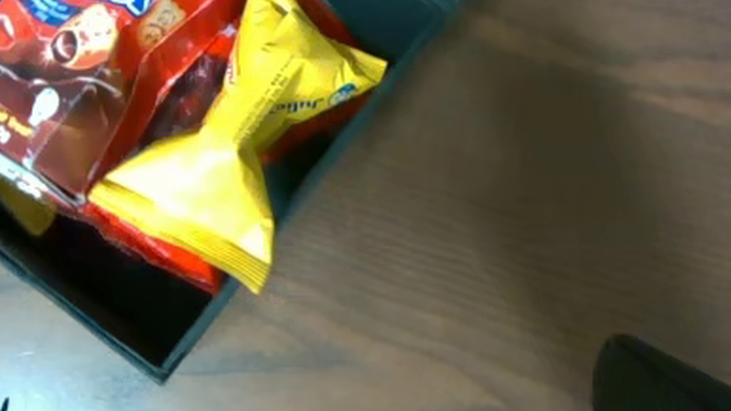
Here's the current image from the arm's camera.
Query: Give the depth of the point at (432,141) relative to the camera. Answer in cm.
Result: approx. 32.9 cm
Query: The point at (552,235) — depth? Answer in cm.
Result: approx. 33.4 cm
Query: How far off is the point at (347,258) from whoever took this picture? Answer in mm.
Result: approx. 310 mm
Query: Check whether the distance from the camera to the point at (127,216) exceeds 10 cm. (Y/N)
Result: Y
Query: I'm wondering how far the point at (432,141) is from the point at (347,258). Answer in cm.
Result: approx. 7.7 cm
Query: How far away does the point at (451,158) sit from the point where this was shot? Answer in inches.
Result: approx. 13.0 in
